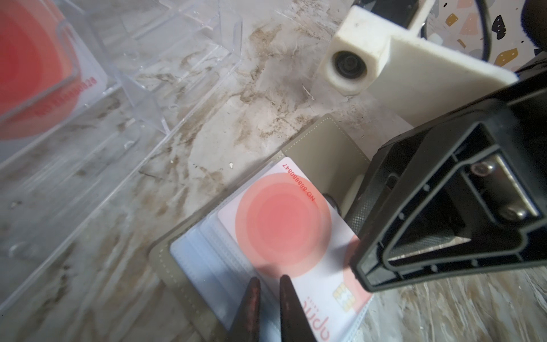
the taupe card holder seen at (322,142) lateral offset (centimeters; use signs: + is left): -4.6
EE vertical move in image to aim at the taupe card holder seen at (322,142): up
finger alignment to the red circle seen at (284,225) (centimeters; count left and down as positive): (-0.8, -1.8)
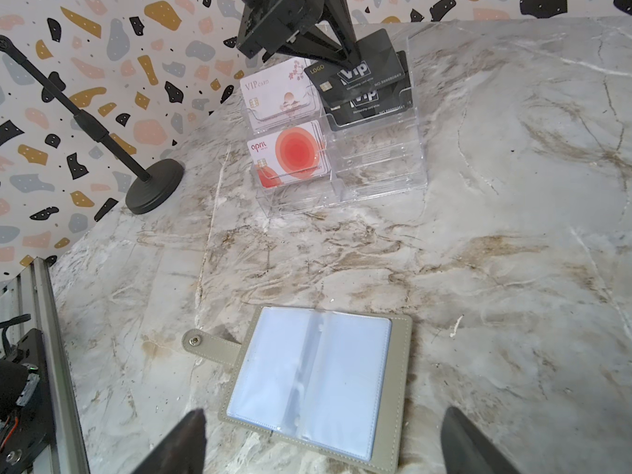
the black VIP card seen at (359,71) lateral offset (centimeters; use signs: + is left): -3.2
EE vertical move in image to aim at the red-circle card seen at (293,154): up
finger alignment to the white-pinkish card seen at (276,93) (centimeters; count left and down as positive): (5.8, -7.2)
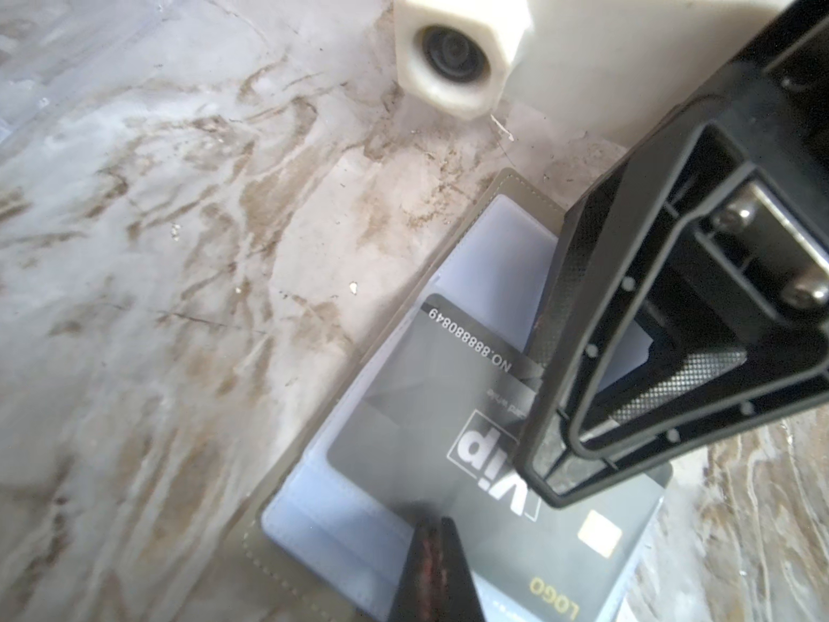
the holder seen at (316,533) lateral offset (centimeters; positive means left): 3.0
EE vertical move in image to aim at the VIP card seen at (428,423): up
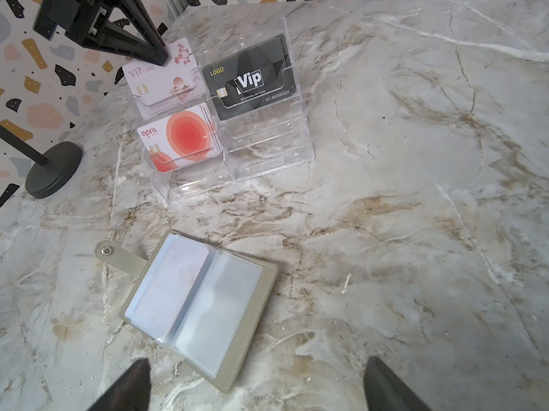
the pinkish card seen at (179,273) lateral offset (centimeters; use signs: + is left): 8.2
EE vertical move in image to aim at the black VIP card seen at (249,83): up
